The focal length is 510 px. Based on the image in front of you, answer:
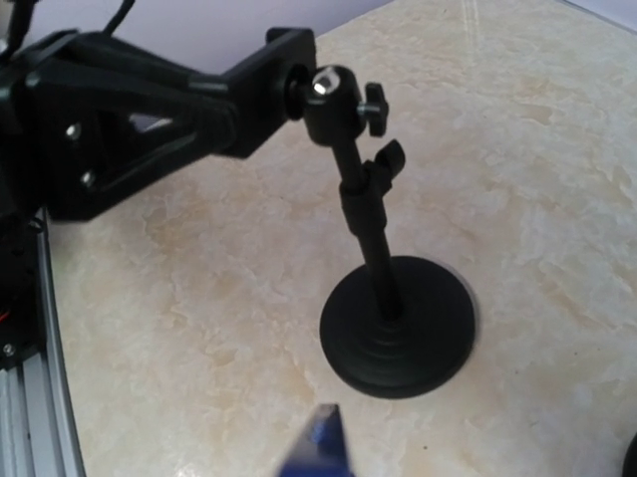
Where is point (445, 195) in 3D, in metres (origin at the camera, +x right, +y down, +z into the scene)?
(0.111, -0.037, 0.437)

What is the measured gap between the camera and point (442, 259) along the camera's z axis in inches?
15.61

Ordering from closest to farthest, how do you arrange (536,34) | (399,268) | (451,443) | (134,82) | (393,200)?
(134,82) → (451,443) → (399,268) → (393,200) → (536,34)

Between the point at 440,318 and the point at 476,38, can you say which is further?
the point at 476,38

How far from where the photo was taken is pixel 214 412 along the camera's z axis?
363mm

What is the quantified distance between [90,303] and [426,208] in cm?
33.1

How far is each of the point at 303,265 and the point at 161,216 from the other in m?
0.185

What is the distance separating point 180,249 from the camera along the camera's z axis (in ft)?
1.585

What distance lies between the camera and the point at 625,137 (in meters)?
0.423

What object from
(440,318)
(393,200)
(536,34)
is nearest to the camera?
(440,318)

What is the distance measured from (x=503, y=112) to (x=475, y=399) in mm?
299

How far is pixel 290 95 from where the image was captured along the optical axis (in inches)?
8.25

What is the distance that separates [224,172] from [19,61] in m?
0.359

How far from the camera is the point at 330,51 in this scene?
0.648 metres

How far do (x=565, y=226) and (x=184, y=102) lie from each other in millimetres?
319

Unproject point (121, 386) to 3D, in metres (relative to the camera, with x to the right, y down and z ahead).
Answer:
(-0.165, 0.124, 0.399)

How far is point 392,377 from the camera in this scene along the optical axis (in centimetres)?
33.0

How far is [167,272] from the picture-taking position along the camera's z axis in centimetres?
46.9

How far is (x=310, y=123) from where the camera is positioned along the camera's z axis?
0.211m

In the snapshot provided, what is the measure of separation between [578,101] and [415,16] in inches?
11.03

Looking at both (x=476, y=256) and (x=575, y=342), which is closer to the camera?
(x=575, y=342)

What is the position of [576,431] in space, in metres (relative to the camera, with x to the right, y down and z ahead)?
(0.161, 0.121, 0.286)

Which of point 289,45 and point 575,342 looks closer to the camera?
point 289,45
